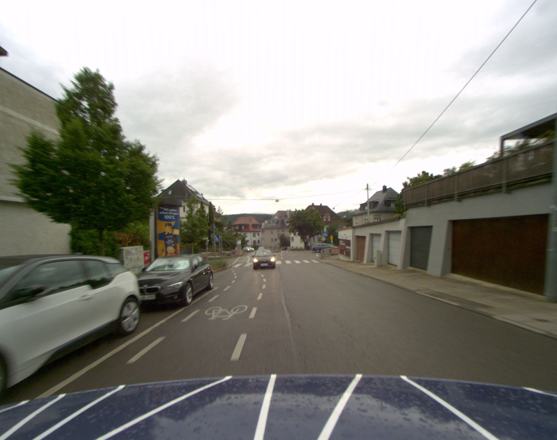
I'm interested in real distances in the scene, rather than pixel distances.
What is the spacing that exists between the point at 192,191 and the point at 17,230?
124 ft

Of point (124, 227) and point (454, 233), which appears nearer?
point (124, 227)

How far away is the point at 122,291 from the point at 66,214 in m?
3.99

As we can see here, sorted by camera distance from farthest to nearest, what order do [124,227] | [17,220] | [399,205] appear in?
[399,205] → [17,220] → [124,227]

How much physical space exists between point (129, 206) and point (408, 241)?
1345cm

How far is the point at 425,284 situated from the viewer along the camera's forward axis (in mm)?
9737

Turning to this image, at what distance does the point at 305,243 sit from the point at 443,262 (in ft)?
199

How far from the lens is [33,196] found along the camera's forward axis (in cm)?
653

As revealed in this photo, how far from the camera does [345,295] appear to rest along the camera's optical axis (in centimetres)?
827

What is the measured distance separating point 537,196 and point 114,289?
1053 cm

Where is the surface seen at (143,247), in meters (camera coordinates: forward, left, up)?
(16.50, 8.92, -1.84)

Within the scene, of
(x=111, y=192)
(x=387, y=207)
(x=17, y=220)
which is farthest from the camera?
(x=387, y=207)

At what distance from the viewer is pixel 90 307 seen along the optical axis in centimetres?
369

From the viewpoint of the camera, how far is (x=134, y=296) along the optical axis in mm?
5033

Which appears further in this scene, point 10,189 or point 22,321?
point 10,189

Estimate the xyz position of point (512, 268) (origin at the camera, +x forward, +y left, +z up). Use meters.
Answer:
(7.88, -7.29, -1.53)

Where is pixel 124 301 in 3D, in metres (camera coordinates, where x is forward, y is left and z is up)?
(4.49, 2.86, -1.51)

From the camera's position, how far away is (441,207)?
11369mm

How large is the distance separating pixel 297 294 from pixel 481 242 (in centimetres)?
691

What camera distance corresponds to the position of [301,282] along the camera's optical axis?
37.0 ft

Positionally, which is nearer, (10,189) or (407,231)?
(10,189)

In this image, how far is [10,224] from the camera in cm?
845

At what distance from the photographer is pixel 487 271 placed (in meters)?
8.83
